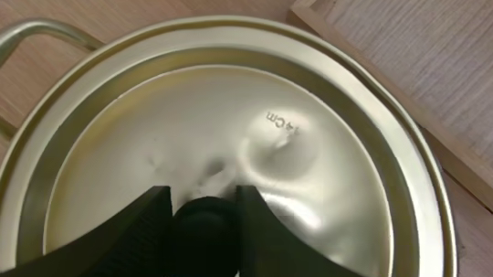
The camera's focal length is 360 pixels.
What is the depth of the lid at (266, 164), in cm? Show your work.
Actual size ≈ 15.9 cm
Endpoints: (18, 132), (443, 188)
Size in pixels = sqrt((443 - 18)^2 + (188 - 132)^2) = 429 px
Depth = focal length * actual size / size in pixels = 360 * 15.9 / 429 = 13.3 cm
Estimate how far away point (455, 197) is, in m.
0.197
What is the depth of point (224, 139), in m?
0.137
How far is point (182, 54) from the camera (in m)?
0.141
